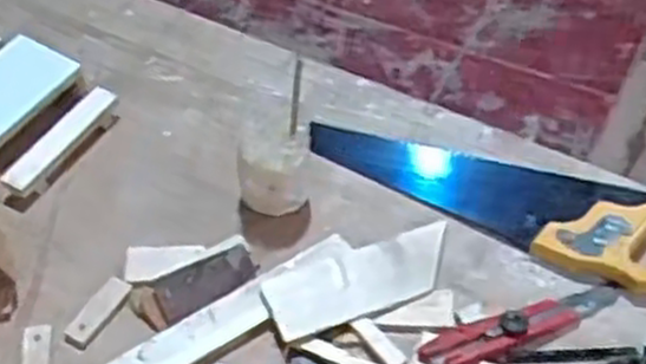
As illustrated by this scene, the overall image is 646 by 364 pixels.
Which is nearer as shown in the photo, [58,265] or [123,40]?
[58,265]

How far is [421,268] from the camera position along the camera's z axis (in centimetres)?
77.3

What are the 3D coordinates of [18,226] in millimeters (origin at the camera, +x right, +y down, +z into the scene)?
(-282, 41, 827)

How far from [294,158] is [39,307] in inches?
9.94

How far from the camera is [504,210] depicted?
0.809 metres

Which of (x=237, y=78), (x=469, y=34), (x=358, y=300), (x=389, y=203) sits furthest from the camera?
(x=469, y=34)

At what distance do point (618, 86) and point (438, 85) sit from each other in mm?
325

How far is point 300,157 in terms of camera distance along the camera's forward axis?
0.780 metres

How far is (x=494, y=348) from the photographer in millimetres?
722

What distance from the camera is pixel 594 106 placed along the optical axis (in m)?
1.665

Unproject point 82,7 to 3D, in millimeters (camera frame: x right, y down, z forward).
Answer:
(-284, -205, 1061)

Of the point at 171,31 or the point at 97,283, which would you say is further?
the point at 171,31

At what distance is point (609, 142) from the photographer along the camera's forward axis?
168.5cm

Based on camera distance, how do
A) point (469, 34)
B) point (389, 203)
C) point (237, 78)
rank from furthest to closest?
point (469, 34) > point (237, 78) > point (389, 203)

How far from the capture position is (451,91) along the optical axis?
1.727 metres

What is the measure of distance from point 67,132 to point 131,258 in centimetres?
15.7

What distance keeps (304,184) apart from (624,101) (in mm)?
1064

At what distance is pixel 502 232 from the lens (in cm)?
80.2

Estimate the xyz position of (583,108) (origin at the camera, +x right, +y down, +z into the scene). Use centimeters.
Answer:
(46.6, -13.1, 166.0)

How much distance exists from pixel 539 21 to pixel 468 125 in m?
1.006

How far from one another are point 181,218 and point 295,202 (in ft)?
0.361

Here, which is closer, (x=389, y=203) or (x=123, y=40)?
(x=389, y=203)

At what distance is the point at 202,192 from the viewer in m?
0.871
